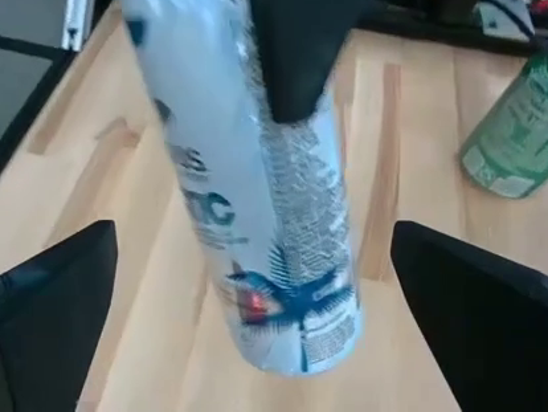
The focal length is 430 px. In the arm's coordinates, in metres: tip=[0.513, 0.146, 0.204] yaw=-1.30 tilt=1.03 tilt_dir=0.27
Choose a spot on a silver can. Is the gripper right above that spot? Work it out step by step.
Silver can: pixel (260, 187)
Where the gripper would land: (256, 318)
Gap right in the image ≈ 0.000 m
Gap up in the image ≈ 0.022 m
Image right, in the arm's axes = (cos(yaw), sin(yaw)) = (cos(-1.30), sin(-1.30)) = (0.267, -0.964)
Image up, in the arm's axes = (-sin(yaw), cos(yaw)) = (0.964, 0.267)
Move = gap right * image right + gap up * image up = 0.000 * (0.267, -0.964) + 0.022 * (0.964, 0.267) = (0.021, 0.006) m
Goal = tip + move = (0.513, 0.146) + (0.021, 0.006) = (0.534, 0.152) m
Distance to move = sqrt(0.021^2 + 0.006^2) = 0.022 m
Lined up (within 0.02 m)? 0.022 >= 0.02, so no
